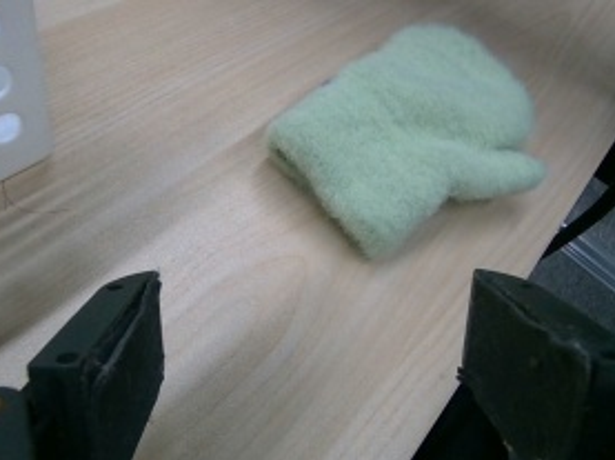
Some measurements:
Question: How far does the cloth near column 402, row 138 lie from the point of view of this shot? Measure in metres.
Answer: 0.164 metres

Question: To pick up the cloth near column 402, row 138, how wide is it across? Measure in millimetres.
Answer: 61 millimetres

